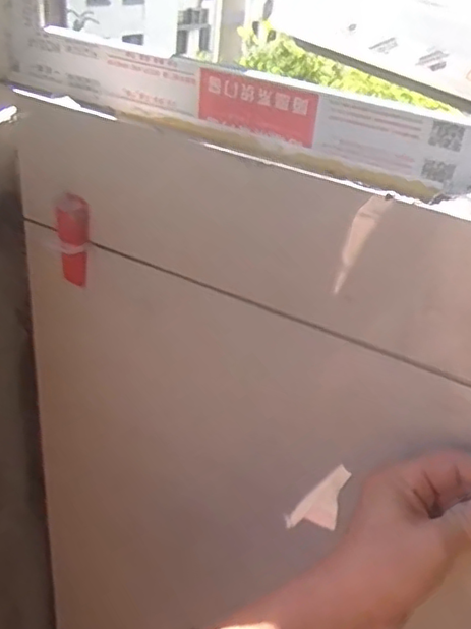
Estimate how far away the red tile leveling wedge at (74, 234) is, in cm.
49.9
